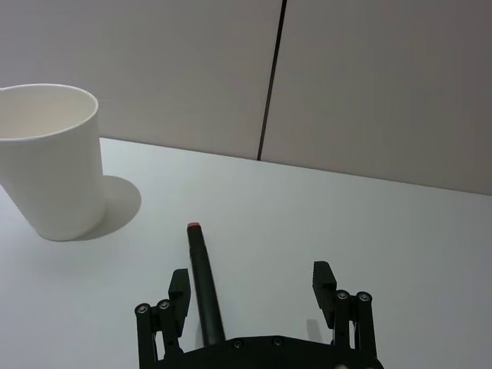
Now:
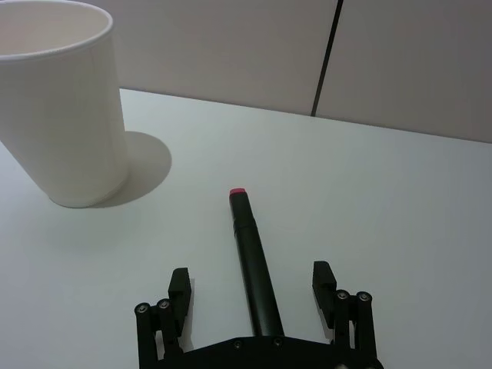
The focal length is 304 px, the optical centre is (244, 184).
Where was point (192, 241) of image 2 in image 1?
[159, 264]
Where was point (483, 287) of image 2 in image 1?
[374, 287]
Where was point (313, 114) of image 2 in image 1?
[258, 158]
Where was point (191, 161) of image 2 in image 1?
[157, 200]
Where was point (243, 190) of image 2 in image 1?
[197, 224]
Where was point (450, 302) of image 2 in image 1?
hidden
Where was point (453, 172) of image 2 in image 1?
[361, 202]
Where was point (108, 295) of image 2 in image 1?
[92, 309]
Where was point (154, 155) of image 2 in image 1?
[127, 195]
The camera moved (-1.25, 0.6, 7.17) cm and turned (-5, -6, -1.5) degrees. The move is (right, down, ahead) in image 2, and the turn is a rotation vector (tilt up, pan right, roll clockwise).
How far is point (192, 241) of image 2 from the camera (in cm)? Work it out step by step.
Match in image 1: (159, 264)
Lens distortion: small
Without the rotation = (159, 264) rotated by (5, 6, 1.5) degrees = (192, 233)
Shift in y = 233 − 241 = -8 px, too small to triangulate
Depth ≈ 21.6 cm
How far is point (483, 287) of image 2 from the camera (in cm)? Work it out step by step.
Match in image 1: (374, 287)
Lens distortion: small
Without the rotation = (374, 287) rotated by (5, 6, 1.5) degrees = (407, 266)
Shift in x = 407 − 483 = -76 px
Pixels from centre = 407 − 244 = 163 px
Depth = (focal length × move right − pixels from centre × move ahead) ÷ shift = (304 × (-1.25) − 163 × 7.17) ÷ (-76) = (-380 − 1168.71) ÷ (-76) = -1548.71 ÷ (-76) = 20.4 cm
